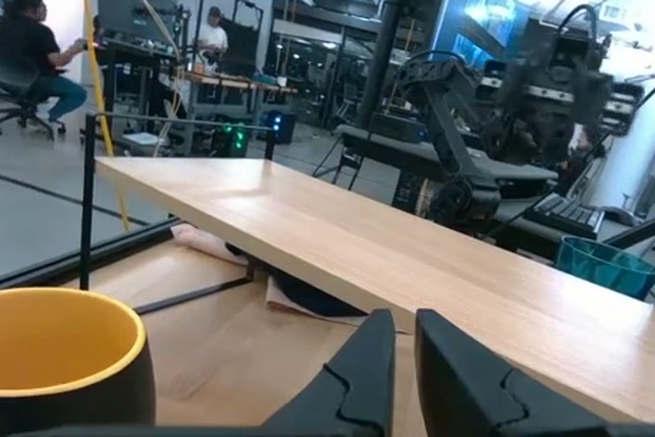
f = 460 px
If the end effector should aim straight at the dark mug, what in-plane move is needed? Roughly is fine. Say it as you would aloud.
Left eighteen centimetres and down seven centimetres
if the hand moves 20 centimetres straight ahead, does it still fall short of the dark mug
No
